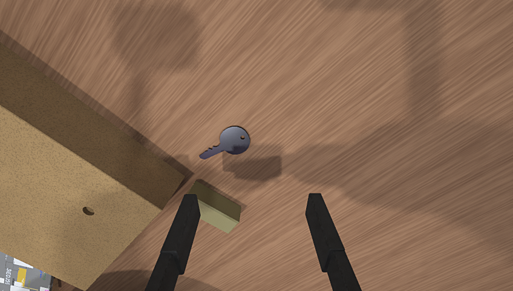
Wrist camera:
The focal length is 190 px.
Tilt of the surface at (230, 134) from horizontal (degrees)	0 deg
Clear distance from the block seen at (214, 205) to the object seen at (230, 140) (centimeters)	2.7 cm
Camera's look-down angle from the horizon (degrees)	67 deg
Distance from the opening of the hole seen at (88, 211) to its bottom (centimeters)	0.3 cm
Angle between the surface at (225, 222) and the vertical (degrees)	90 deg
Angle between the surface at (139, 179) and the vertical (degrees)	0 deg
